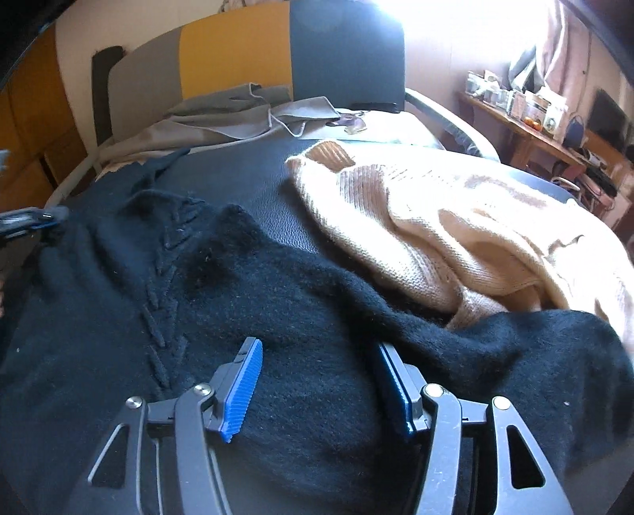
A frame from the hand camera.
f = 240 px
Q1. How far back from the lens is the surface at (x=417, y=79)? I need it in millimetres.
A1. 731 mm

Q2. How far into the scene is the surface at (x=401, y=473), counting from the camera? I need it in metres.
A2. 0.074 m

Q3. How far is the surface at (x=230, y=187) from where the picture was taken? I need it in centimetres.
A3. 21.2 cm

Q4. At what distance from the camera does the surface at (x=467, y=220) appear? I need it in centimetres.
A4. 12.8 cm

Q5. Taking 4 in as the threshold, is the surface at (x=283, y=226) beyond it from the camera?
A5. yep

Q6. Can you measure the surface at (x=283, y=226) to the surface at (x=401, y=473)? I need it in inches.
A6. 6.7 in

